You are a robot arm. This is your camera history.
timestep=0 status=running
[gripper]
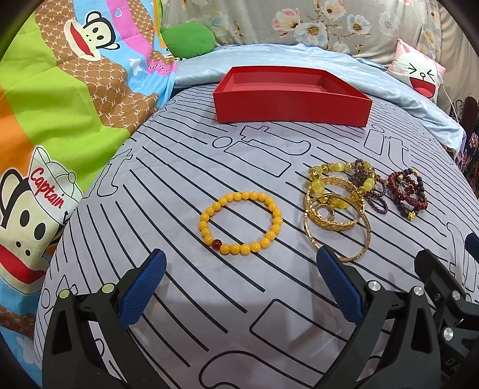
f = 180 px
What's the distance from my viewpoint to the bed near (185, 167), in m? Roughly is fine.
0.20 m
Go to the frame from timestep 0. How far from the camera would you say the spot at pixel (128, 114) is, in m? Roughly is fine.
0.31 m
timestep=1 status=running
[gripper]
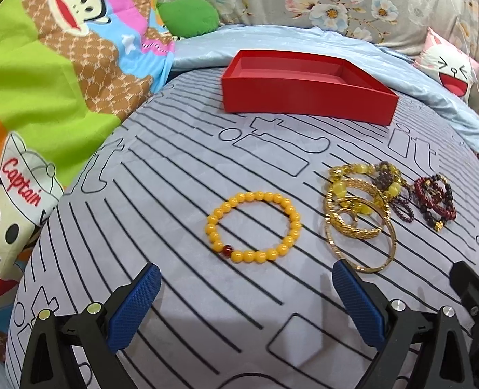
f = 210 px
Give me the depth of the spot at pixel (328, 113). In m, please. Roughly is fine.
0.24 m
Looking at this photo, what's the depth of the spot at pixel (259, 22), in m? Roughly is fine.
0.88 m
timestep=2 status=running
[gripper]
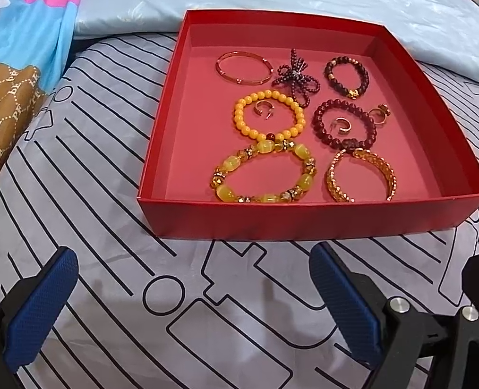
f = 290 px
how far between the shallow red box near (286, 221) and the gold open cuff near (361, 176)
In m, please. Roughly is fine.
0.10 m
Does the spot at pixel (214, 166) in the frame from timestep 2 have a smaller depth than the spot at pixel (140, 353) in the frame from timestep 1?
No
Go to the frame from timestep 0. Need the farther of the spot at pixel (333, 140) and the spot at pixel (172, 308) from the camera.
The spot at pixel (333, 140)
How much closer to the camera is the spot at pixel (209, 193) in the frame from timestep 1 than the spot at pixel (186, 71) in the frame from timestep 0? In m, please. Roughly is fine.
0.27 m
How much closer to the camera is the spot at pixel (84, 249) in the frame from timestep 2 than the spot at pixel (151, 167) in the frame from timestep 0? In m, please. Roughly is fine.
0.03 m
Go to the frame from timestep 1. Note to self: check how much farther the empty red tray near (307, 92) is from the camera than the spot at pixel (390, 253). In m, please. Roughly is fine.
0.10 m
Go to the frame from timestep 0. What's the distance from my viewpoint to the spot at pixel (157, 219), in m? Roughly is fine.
0.16 m
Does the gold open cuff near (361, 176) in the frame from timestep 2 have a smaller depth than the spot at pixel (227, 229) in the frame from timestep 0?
No
